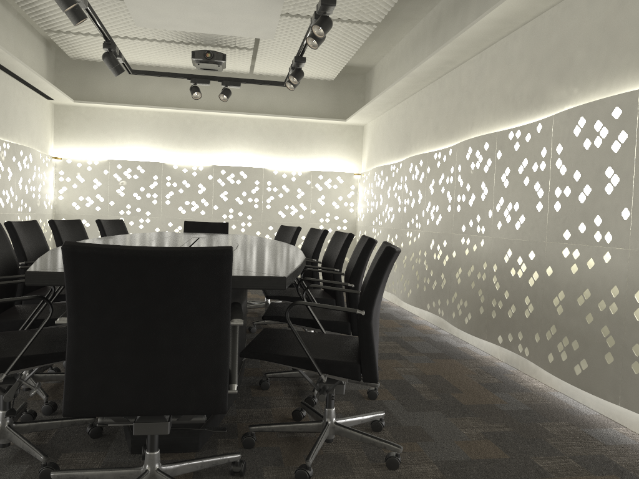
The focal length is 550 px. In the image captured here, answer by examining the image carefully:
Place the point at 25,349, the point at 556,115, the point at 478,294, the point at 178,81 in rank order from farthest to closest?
the point at 178,81
the point at 478,294
the point at 556,115
the point at 25,349

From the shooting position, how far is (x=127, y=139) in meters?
6.58

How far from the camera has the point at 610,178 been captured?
2393 mm

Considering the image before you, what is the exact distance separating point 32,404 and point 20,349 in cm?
73

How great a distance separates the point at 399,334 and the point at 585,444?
197 cm

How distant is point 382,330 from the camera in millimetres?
4198

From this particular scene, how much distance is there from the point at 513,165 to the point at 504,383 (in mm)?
1236

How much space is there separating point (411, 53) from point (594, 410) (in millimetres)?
3769

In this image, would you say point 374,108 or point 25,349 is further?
point 374,108

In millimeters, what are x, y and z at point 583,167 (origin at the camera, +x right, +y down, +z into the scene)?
(1226, -335, 2574)

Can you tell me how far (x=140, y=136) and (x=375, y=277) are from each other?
5.53 m

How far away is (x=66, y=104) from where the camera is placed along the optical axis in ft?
20.9

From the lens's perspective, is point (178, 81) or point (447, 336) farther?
point (178, 81)

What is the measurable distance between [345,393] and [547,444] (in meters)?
0.92

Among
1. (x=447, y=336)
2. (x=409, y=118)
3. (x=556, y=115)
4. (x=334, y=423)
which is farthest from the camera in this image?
(x=409, y=118)

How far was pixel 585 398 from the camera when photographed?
2614 millimetres

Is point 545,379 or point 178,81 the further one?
point 178,81

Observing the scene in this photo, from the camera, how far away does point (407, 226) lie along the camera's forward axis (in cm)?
507

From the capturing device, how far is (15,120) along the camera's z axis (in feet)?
17.3

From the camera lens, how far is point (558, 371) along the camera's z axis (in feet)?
8.80

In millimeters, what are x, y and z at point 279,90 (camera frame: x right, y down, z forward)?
(-491, -1845, 6860)

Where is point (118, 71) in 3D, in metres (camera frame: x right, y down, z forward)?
(-1.57, -1.31, 4.32)

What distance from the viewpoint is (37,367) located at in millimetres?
1747
